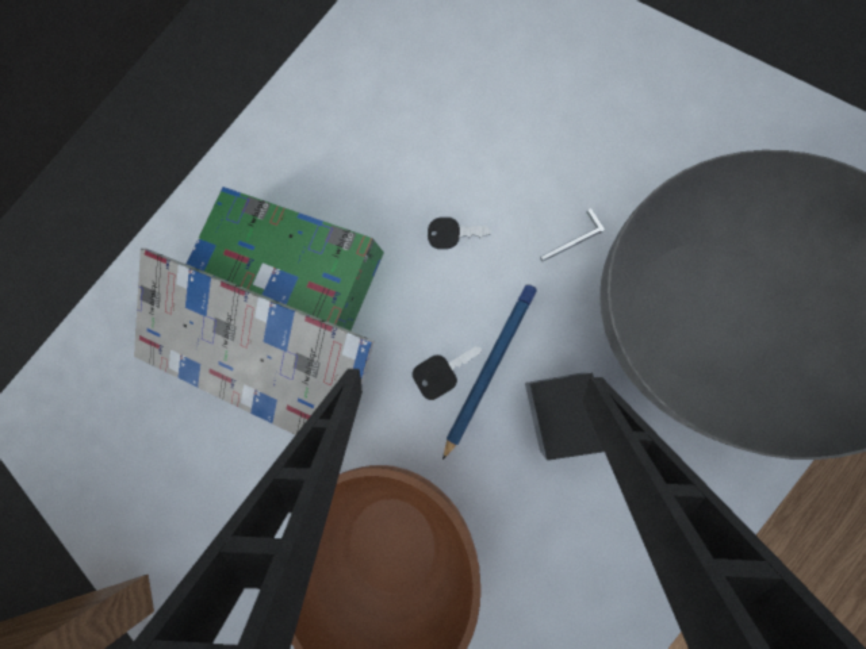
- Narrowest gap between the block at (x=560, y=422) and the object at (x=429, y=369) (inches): 1.3
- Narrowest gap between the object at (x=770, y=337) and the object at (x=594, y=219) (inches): 0.9
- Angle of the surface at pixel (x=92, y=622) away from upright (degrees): 0
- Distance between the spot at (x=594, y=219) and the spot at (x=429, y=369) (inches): 5.6
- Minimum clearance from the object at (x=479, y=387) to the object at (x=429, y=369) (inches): 0.2
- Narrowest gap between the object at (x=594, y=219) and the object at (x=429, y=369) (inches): 2.7
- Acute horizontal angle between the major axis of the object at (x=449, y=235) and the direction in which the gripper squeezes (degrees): 0
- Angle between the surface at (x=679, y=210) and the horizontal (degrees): 47
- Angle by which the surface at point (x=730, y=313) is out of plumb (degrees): 90
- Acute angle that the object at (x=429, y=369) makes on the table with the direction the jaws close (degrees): 33
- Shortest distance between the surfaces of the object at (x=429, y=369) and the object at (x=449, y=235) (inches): 2.7
